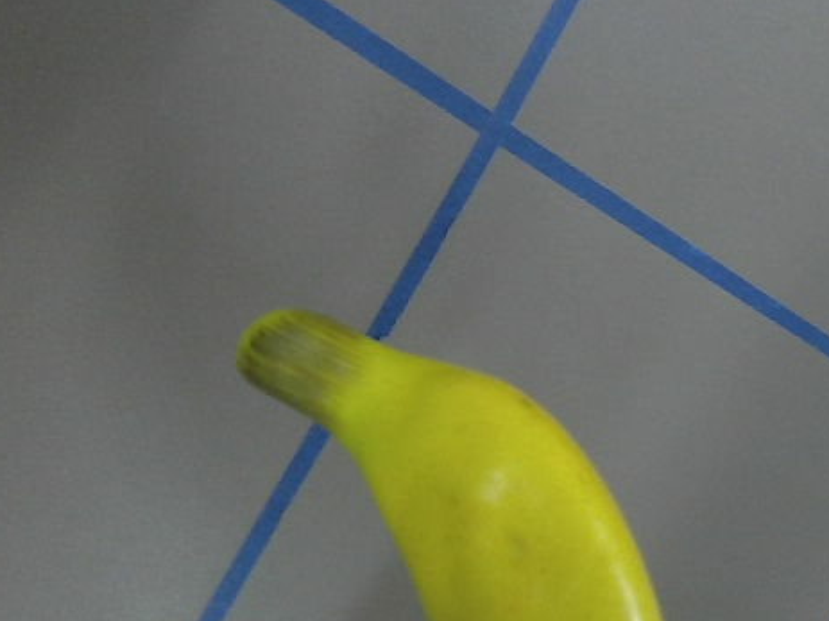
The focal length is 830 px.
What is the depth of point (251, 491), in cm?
35.6
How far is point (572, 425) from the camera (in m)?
0.413
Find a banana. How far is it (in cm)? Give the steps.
Position in the image: (507, 527)
Edges: (402, 553), (577, 445)
Size in the image = sqrt((577 - 402)**2 + (553 - 445)**2) = 206 px
True size ~ 3.5 cm
Distance = focal length * true size / size in the image = 830 * 3.5 / 206 = 14.1 cm
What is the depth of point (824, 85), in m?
0.408
